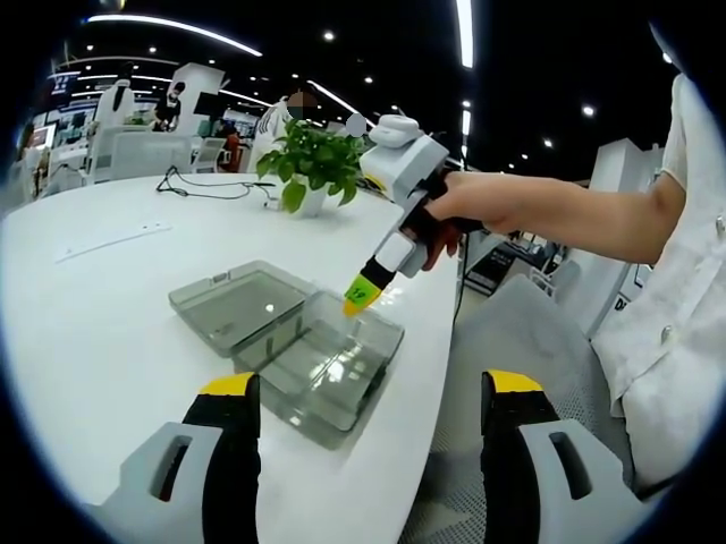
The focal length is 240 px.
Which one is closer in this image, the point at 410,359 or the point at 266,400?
the point at 266,400

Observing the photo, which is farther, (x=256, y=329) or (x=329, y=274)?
(x=329, y=274)

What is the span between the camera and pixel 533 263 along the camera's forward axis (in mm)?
2408

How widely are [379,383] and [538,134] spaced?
475.1 cm

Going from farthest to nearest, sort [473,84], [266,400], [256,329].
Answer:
[473,84], [256,329], [266,400]

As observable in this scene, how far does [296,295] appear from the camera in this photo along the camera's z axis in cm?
30.2

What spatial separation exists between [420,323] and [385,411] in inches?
7.89

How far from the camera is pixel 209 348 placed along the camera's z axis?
0.201 meters

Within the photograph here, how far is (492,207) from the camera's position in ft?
0.588

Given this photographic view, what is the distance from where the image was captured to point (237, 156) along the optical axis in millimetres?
3436

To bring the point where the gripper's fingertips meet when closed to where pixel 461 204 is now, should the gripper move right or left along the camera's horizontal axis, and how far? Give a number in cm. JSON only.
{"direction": "right", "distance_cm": 7.4}

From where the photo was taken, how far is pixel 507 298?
345 millimetres

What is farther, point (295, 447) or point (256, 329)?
point (256, 329)

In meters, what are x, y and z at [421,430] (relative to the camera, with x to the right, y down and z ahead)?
(0.054, 0.163, 0.202)

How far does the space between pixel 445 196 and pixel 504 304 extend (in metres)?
0.249

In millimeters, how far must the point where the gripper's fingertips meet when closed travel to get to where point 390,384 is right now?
156

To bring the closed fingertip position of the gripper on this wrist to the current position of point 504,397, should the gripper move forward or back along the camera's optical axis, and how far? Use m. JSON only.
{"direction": "back", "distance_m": 0.037}

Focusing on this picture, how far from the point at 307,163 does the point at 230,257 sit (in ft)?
1.224

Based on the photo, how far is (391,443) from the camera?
18.0 centimetres

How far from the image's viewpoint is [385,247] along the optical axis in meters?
0.199

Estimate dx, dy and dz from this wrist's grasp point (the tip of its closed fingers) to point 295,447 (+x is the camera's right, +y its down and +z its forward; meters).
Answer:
(-0.063, 0.086, 0.034)

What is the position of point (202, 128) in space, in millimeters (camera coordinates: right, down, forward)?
(-2481, -2133, 2455)

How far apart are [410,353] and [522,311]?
18.0cm

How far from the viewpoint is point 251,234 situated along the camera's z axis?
482mm

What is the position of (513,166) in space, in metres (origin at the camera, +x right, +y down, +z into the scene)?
(3.340, -2.424, 4.397)

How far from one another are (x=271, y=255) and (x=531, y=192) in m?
0.421

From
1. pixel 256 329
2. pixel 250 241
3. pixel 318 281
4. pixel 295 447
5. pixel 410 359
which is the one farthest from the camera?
pixel 250 241
